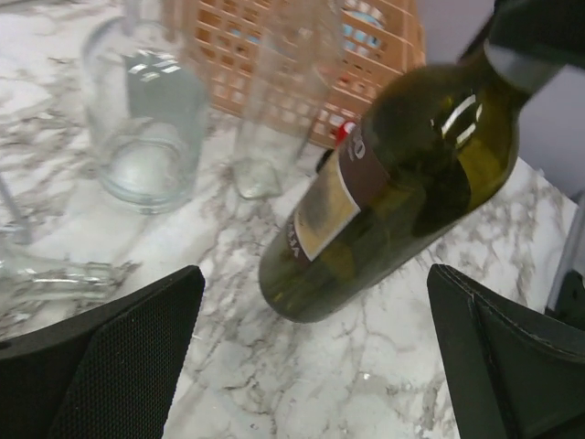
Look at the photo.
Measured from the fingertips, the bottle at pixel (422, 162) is 6.6cm away.
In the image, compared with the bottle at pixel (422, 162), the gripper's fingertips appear lower.
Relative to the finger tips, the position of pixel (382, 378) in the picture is lower.
